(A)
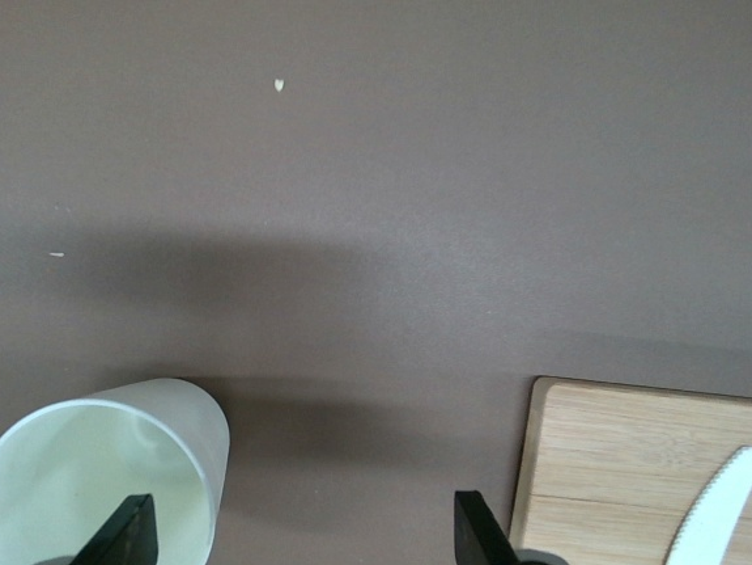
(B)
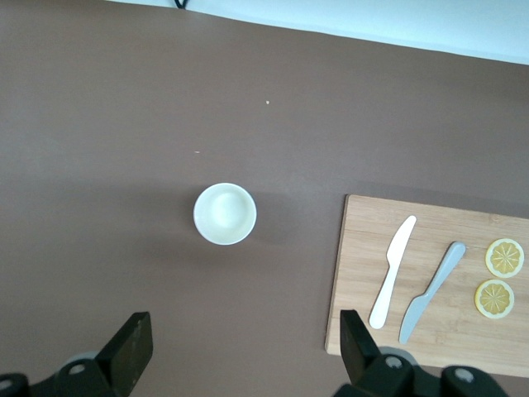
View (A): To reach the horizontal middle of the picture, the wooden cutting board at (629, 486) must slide left.
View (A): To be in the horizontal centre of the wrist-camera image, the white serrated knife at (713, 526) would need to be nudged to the left.
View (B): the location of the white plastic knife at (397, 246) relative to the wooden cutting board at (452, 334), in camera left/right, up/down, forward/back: 3.4 inches left, 5.3 inches up and 0.3 inches back
